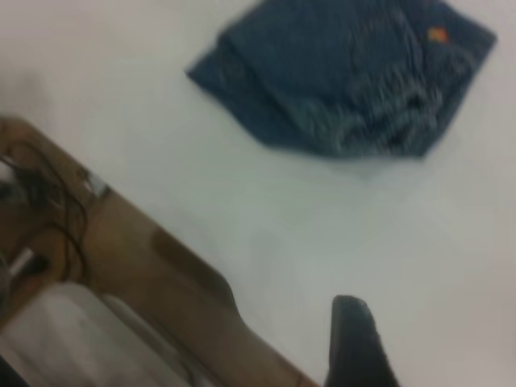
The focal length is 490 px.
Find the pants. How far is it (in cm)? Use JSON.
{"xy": [347, 81], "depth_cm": 50.5}
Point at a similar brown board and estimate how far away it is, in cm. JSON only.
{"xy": [162, 275], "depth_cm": 49.7}
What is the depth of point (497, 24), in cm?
55.7
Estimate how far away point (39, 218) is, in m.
0.527
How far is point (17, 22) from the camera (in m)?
0.610
